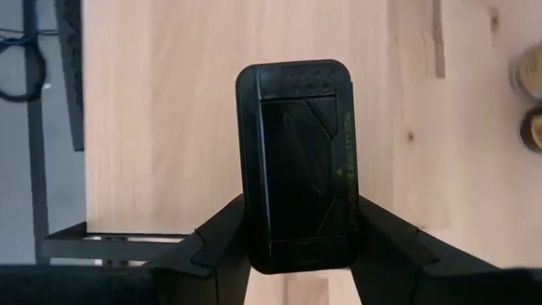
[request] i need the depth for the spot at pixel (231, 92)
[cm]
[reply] 18.9 centimetres
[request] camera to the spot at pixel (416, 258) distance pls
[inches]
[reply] 2.3 inches
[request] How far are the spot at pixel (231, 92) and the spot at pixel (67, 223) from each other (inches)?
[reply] 56.1 inches
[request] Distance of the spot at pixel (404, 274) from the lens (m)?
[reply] 0.062 metres
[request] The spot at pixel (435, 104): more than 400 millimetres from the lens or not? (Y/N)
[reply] N
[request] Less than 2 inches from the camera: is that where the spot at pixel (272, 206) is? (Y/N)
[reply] N
